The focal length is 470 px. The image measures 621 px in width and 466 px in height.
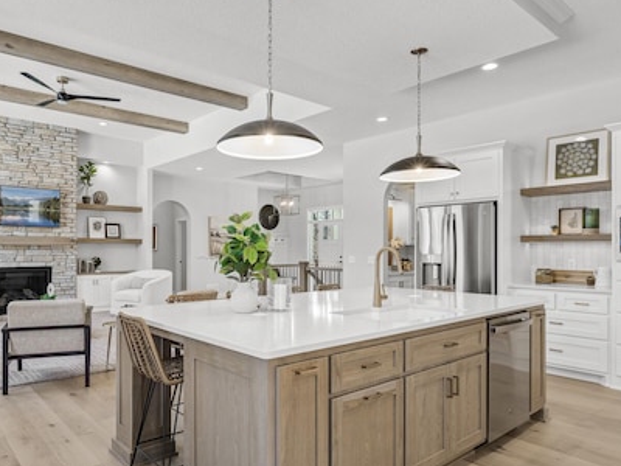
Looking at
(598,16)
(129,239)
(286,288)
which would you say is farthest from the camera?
(129,239)

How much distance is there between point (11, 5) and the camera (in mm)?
2912

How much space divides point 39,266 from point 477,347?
24.5 feet

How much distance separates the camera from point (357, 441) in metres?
2.04

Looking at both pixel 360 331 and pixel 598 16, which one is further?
pixel 598 16

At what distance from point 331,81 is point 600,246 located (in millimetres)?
3117

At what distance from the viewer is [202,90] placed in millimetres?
5905

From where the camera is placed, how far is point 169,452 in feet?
8.78

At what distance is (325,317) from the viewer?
8.29 feet

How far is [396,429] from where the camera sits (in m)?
2.24

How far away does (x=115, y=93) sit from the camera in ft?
20.7

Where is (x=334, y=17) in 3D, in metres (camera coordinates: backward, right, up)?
(-3.09, 0.14, 1.35)

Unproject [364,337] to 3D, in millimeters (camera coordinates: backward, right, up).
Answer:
(-2045, 224, -455)

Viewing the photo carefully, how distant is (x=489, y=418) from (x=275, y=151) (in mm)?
2127

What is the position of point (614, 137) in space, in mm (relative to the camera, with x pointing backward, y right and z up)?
(-4535, 2677, 835)

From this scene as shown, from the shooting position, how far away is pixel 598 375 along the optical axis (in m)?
4.53

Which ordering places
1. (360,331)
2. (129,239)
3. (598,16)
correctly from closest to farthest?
(360,331), (598,16), (129,239)

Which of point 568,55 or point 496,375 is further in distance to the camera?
point 568,55

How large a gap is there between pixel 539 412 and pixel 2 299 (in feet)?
25.4

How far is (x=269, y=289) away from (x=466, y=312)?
1164mm

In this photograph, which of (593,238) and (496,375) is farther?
(593,238)

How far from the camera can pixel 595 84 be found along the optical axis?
4.94 metres

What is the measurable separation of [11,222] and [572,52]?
7.92 m
